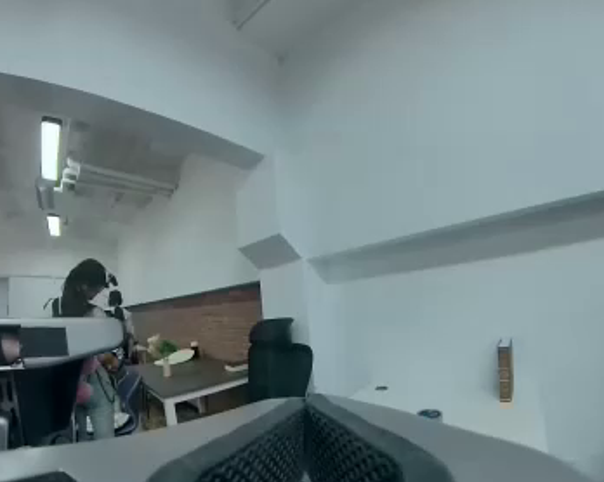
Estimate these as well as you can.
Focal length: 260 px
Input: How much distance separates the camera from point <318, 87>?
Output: about 1.56 metres
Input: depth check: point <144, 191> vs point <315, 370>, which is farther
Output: point <144, 191>
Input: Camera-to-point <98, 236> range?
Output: about 4.84 metres
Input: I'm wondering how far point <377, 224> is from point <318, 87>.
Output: about 1.00 metres
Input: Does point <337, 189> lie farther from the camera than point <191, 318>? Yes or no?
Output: no
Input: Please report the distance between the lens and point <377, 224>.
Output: about 1.19 metres
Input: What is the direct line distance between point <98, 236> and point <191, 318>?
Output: about 3.94 metres
